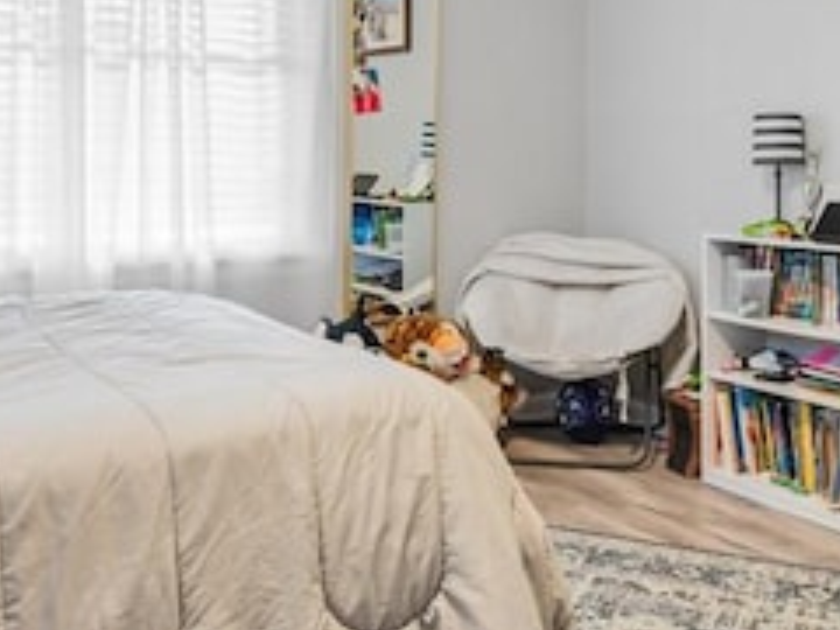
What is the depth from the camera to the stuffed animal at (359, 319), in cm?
362.8
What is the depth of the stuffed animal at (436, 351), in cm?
366.0
